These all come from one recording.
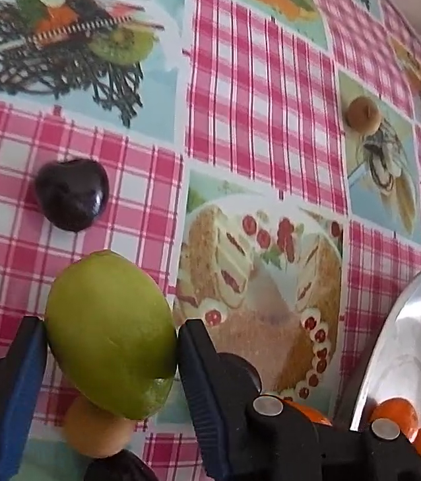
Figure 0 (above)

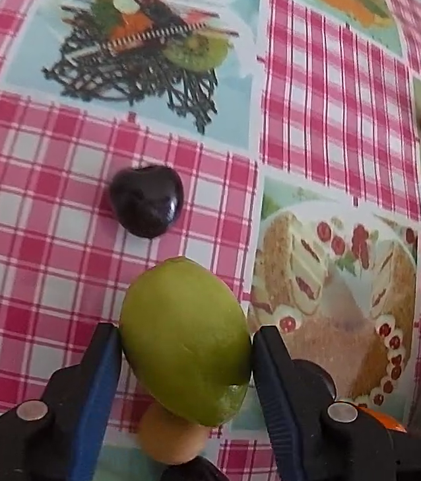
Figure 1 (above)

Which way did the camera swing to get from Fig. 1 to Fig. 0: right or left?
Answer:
Right
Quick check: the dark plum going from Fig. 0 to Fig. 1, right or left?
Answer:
Right
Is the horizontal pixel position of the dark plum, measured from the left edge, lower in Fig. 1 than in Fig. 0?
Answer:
No
